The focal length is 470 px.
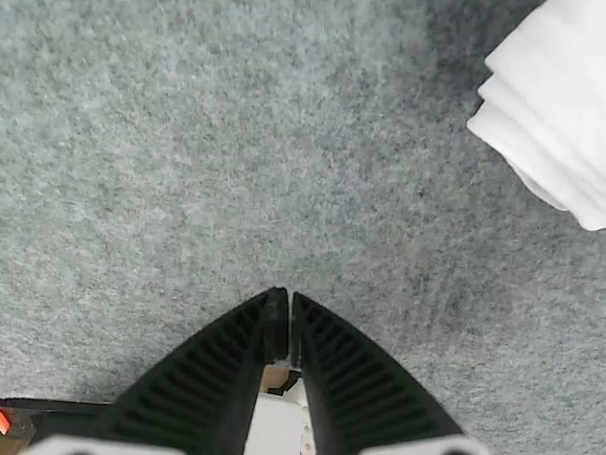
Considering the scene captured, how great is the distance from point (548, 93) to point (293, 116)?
0.278 feet

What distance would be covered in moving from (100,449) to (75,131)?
0.477 feet

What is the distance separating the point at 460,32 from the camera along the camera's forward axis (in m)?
0.153

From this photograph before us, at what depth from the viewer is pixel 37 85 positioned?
6.96 inches

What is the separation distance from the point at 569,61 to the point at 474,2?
0.037m

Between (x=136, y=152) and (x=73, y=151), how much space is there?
0.084ft

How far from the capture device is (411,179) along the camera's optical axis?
0.184 metres

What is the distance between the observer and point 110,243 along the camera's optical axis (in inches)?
8.55

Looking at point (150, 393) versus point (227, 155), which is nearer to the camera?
point (150, 393)

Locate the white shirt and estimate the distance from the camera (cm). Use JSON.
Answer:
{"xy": [583, 100], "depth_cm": 13.4}

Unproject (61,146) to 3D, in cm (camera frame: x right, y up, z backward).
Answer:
(-9.6, 3.2, -19.1)

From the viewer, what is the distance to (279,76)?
16.7 centimetres

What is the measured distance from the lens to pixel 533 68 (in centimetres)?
13.2

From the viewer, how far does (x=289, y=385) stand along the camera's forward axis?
0.262 meters

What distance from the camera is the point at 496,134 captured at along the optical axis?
15.0cm

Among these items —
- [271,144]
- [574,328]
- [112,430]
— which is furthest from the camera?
[574,328]

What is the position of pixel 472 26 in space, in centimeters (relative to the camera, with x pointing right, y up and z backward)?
(5.5, 6.5, -15.1)

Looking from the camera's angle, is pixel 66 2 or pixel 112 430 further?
pixel 66 2
